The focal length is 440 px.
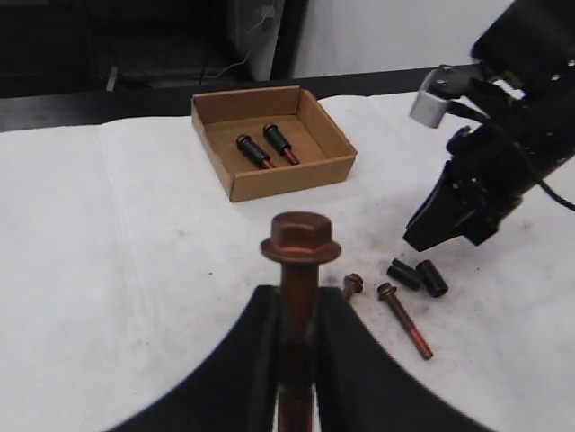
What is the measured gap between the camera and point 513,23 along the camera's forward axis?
300 mm

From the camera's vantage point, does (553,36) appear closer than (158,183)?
Yes

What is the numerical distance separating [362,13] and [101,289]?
108.1 cm

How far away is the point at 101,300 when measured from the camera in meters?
0.372

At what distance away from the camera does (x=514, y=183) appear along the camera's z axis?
0.339m

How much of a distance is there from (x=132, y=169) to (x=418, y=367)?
35.0cm

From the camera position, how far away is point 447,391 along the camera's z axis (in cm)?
37.4

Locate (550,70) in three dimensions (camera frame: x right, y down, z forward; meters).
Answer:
(0.176, -0.085, 0.301)

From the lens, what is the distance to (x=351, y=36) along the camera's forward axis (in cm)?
129.0

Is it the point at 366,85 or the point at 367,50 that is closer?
the point at 366,85

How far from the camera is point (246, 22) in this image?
72.74 inches

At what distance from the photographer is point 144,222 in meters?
0.439

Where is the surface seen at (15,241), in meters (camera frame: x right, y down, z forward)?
(-0.242, 0.040, 0.397)

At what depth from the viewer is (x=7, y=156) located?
18.48 inches

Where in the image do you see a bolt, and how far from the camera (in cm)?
[298,247], 10.5 cm

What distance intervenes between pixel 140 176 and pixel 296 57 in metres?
1.261

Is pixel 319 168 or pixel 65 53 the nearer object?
pixel 319 168

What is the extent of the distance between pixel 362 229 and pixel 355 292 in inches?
3.61
